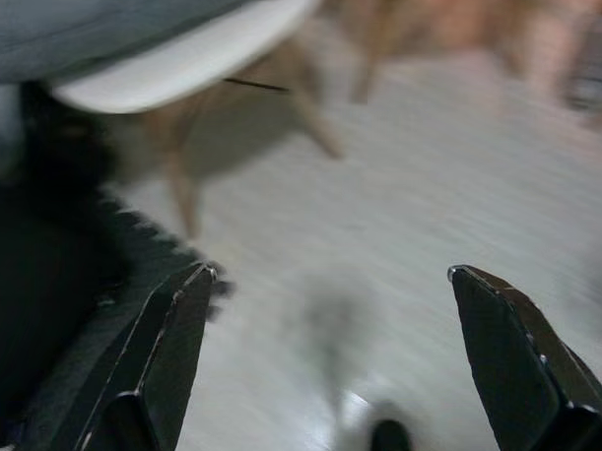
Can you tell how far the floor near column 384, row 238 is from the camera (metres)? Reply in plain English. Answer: The estimated depth of the floor near column 384, row 238 from the camera is 0.835 m.
